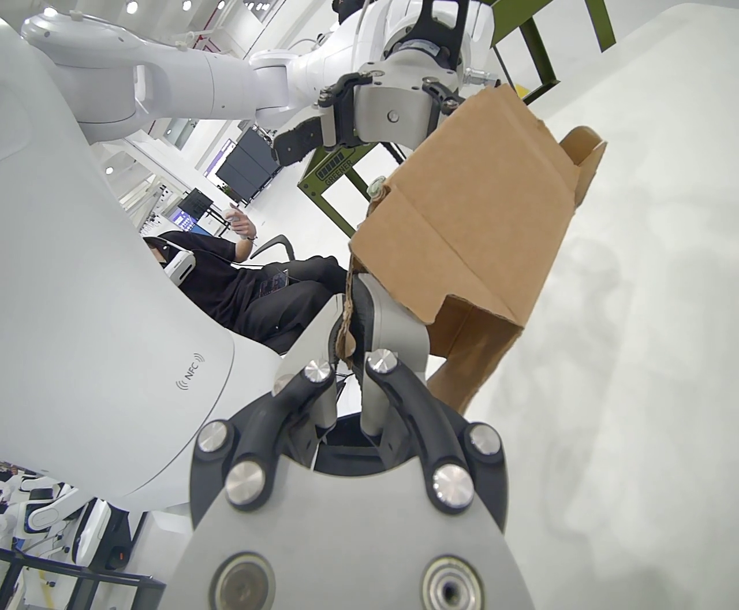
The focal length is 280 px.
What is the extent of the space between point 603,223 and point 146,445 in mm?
510

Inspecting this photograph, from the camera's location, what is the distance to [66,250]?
0.201 m

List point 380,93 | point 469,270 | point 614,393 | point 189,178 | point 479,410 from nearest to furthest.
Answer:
point 469,270
point 380,93
point 614,393
point 479,410
point 189,178

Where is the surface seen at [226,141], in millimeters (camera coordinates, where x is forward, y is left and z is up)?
(4622, 2226, 2594)

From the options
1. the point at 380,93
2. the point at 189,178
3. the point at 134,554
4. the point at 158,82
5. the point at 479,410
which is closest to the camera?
the point at 380,93

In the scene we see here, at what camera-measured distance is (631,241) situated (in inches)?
10.43

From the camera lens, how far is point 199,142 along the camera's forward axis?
4.792m

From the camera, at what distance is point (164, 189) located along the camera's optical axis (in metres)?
4.340

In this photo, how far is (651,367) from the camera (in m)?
0.207

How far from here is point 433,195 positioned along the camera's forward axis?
0.109m

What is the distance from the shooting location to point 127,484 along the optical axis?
0.239m

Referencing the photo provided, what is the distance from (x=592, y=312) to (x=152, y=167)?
17.207 ft

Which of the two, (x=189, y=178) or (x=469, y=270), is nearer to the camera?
(x=469, y=270)

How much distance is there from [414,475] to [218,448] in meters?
0.048

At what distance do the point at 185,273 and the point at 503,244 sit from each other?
106.5 cm

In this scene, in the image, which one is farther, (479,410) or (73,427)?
(479,410)

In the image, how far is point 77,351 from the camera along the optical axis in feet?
0.654

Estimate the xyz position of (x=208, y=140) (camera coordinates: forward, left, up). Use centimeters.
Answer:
(476.8, 262.6, 269.5)

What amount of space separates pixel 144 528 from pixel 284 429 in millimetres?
2686

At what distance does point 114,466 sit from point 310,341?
0.266 meters

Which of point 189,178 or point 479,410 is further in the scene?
point 189,178

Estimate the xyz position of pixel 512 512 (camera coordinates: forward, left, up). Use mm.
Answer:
(226, -133, -187)

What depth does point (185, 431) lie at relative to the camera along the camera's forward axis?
256mm
